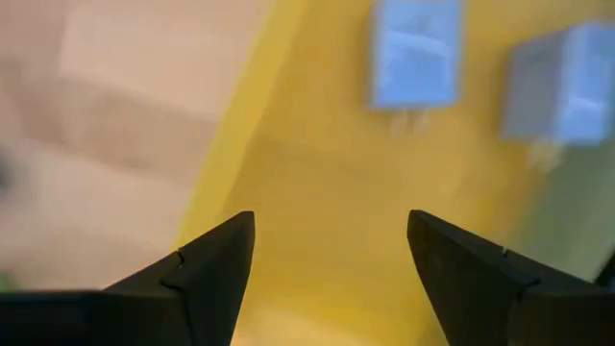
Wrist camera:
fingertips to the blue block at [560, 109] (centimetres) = 12.7
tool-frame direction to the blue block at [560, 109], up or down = up
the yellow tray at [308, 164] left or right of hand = left
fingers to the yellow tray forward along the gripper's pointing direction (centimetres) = 9.2
